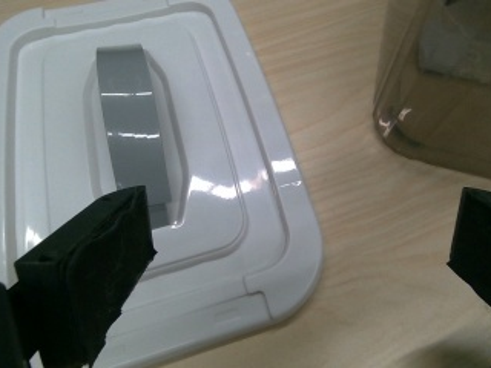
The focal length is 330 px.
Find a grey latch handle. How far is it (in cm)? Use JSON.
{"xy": [132, 124], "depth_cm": 16.1}
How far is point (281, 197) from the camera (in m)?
0.182
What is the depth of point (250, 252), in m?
0.172
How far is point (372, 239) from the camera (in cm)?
18.3
